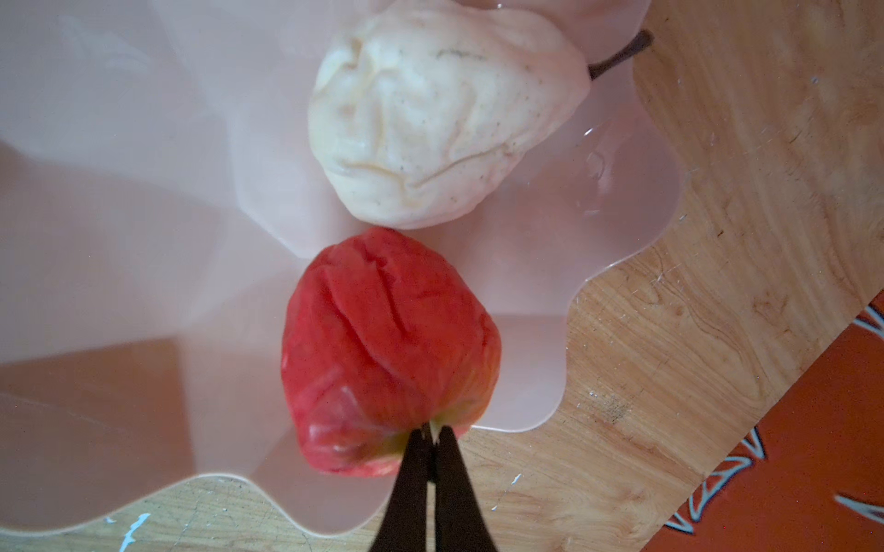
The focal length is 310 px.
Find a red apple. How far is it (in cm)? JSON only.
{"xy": [382, 344], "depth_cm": 8.0}
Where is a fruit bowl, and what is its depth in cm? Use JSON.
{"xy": [120, 215], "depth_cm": 11.1}
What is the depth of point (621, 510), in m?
0.347
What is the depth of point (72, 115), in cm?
9.7
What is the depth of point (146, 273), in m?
0.117
